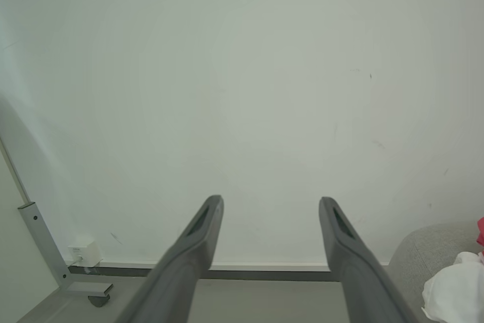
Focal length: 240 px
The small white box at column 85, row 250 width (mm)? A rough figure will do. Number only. 94
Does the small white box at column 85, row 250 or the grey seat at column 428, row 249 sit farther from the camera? small white box
